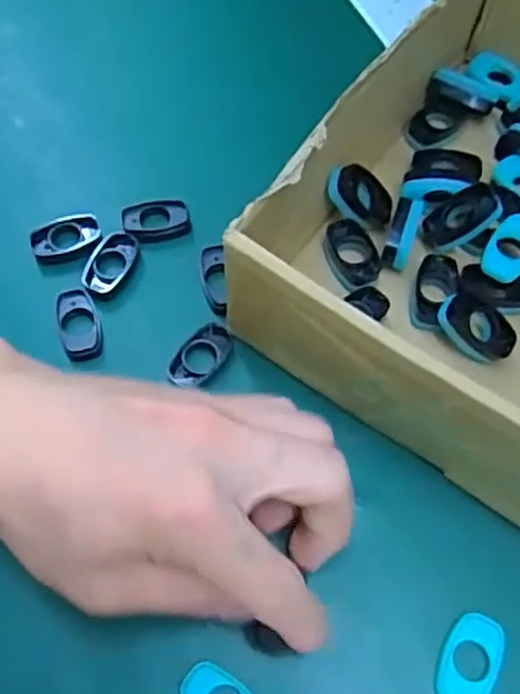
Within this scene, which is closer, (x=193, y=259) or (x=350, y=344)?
(x=350, y=344)

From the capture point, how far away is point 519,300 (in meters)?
0.300

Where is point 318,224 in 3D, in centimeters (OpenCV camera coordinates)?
(2.7, -5.5, 32.0)

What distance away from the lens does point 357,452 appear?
0.279m

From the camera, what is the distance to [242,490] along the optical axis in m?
0.209

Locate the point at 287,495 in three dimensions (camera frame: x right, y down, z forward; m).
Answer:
(0.009, 0.047, 0.216)

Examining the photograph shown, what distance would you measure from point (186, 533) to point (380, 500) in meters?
0.105

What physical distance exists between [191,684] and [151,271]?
0.177m

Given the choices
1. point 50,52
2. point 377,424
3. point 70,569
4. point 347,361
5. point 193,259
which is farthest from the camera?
point 50,52

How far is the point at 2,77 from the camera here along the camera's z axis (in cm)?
65.1

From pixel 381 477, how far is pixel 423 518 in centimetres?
2.2

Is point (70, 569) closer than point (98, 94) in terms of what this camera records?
Yes

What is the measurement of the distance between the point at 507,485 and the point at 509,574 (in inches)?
1.50

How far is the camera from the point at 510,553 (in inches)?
10.22

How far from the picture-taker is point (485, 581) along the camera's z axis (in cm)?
25.5

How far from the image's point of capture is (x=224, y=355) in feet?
0.956

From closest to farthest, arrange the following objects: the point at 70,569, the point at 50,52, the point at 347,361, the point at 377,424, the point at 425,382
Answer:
the point at 70,569 < the point at 425,382 < the point at 347,361 < the point at 377,424 < the point at 50,52

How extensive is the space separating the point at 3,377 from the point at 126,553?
6.9 centimetres

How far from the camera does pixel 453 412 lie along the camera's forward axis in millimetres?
225

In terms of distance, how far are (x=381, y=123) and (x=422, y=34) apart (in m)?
0.039

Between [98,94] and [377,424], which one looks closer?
[377,424]

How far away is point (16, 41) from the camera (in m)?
0.621

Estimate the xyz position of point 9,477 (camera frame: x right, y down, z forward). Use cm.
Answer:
(-7.4, 3.9, 20.0)
